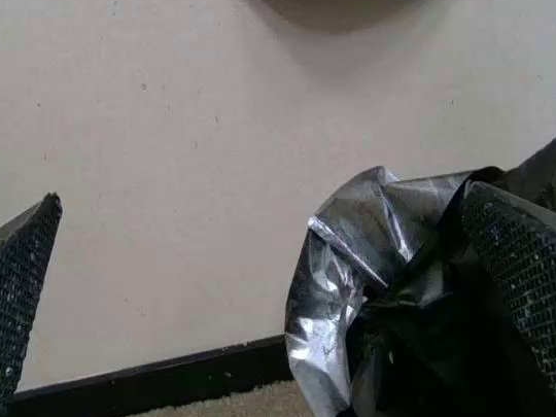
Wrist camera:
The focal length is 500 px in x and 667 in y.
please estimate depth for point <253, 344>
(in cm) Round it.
66 cm

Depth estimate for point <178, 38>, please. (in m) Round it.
0.51 m

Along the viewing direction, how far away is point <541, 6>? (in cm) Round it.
60 cm

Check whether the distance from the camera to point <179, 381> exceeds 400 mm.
Yep

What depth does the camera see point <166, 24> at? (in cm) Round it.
50 cm

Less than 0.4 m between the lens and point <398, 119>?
Nope

